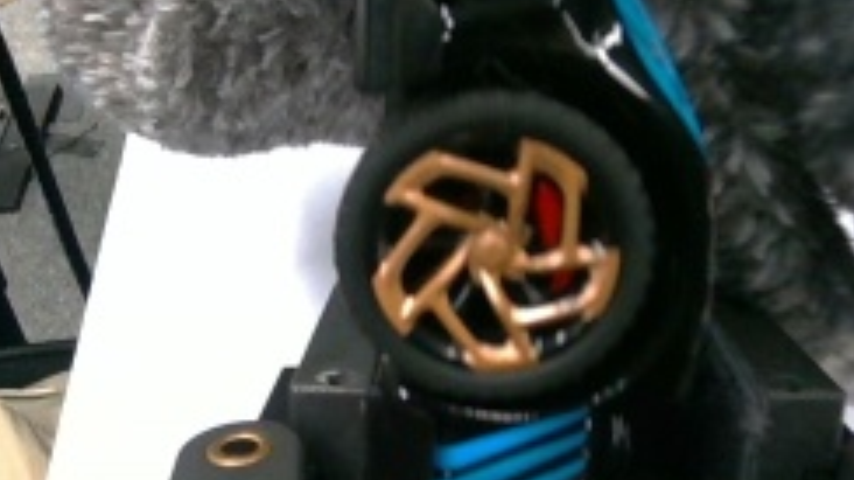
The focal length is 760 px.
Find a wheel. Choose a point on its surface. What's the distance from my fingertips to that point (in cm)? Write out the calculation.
Where the fingertips would meet: pixel (514, 310), depth ≈ 11.2 cm
Wheel: pixel (495, 218), depth ≈ 6.7 cm
Ahead = object depth − fingertip depth = 6.7 − 11.2 = -4.5 cm
Right of the fingertips ≈ -0.5 cm
Down from the fingertips ≈ -1.1 cm
Straight-line distance = √(ahead² + right² + down²) = √((-4.5)² + (-0.5)² + (-1.1)²) = 4.7 cm
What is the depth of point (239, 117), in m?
0.130
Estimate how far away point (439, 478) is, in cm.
7.4
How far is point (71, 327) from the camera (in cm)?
100.9
